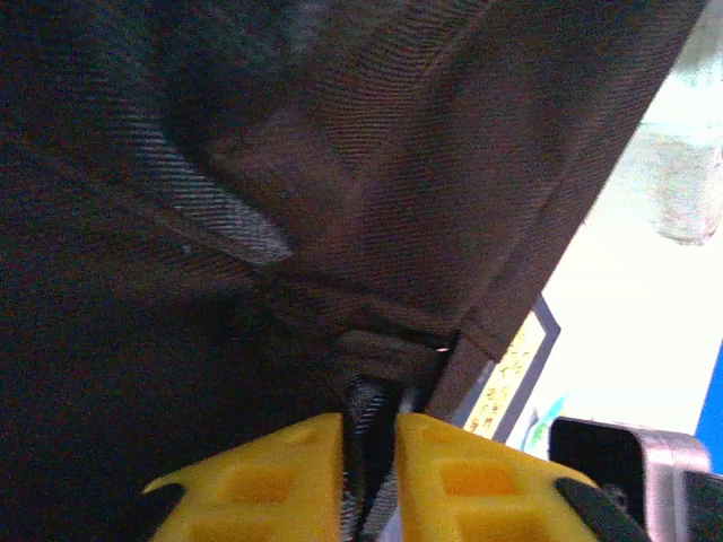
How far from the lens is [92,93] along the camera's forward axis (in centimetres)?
6.9

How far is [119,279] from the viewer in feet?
0.28

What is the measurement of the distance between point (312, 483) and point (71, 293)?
2.26 inches

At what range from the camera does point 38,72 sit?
6.5 centimetres

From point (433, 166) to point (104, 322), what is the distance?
7.8 cm

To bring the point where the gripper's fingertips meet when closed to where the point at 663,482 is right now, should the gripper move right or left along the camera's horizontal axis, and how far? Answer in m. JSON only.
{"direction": "right", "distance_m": 0.079}

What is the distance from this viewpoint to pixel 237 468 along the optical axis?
6.9cm

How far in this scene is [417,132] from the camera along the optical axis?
100 mm

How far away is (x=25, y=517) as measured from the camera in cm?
8.8

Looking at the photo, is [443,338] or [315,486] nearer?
[315,486]

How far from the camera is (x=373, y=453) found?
10.2 centimetres

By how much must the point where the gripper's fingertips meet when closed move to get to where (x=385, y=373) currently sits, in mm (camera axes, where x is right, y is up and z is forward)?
(4, 10, 15)

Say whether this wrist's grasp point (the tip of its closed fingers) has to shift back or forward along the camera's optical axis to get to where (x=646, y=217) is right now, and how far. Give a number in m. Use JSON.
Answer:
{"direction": "forward", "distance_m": 0.237}

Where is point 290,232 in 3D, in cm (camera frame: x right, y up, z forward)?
(-1.5, 0.8, 9.5)

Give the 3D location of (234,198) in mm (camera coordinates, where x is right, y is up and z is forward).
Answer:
(-25, 14, 86)

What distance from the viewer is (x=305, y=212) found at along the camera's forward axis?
9.5 cm

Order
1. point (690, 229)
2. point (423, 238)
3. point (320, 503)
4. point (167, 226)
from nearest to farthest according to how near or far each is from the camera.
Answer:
point (320, 503) → point (167, 226) → point (423, 238) → point (690, 229)

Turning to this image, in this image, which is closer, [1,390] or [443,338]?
[1,390]

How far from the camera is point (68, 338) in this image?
8.6cm

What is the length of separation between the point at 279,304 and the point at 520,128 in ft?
0.23

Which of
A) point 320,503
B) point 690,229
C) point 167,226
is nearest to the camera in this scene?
point 320,503

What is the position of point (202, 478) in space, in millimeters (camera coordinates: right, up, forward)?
(-24, -31, 66)

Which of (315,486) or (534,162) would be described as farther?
(534,162)

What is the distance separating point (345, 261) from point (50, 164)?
59 mm

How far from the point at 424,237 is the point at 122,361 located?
0.07 m

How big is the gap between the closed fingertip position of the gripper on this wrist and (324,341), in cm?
2.4
